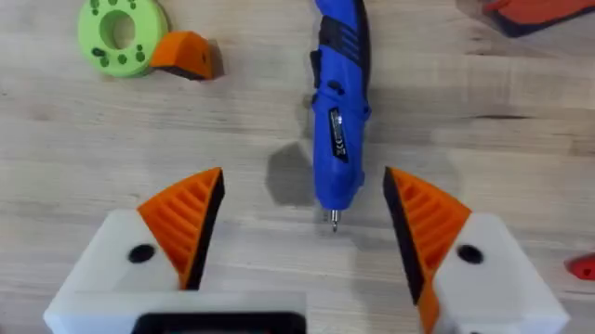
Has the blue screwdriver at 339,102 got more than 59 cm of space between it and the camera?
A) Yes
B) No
B
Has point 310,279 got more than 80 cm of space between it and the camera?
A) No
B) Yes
A
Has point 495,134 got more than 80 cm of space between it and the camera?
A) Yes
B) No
B
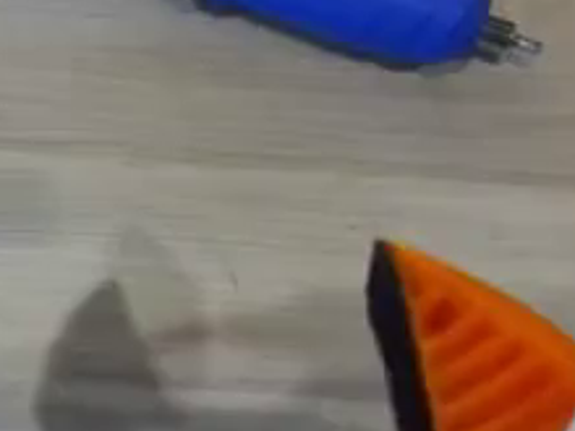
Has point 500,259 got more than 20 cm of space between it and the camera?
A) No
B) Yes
B
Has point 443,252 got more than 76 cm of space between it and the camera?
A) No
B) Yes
A
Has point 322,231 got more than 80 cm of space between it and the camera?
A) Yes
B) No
B
